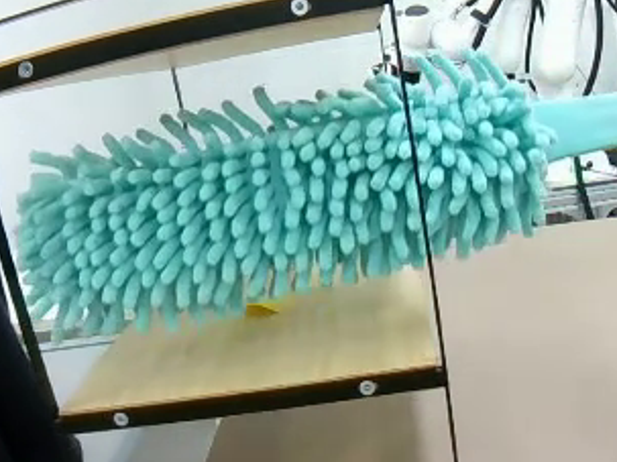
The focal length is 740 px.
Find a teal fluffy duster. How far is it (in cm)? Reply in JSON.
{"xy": [204, 216], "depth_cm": 35.2}
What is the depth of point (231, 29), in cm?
30.2
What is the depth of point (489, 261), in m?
0.984
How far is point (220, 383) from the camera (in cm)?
36.9
